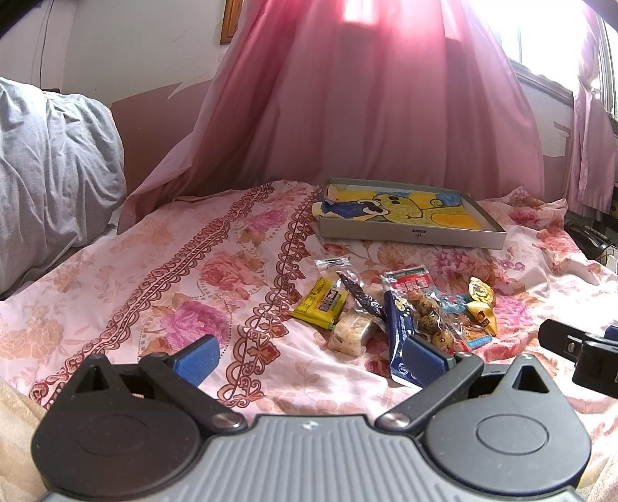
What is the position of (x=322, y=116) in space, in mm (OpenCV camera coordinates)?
(32, -443, 752)

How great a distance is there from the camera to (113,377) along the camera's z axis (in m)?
0.068

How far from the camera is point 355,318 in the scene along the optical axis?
1.059 feet

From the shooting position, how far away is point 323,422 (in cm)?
6.0

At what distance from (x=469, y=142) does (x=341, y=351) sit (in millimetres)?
793

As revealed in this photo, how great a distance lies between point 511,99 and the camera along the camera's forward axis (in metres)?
0.518

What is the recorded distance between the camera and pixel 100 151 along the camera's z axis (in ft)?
1.587

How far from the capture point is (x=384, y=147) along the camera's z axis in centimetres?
78.2

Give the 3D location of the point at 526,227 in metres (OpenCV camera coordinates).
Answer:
(0.556, -0.108, 0.586)

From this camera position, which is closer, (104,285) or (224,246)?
(104,285)

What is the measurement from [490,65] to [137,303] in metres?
0.925

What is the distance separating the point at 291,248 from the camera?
471 millimetres

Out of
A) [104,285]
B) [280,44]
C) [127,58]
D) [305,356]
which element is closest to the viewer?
[305,356]

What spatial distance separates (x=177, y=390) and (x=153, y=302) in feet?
0.995

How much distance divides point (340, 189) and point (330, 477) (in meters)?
0.676

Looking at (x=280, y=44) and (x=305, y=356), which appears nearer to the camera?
(x=305, y=356)

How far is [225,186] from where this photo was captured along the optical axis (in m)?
0.814
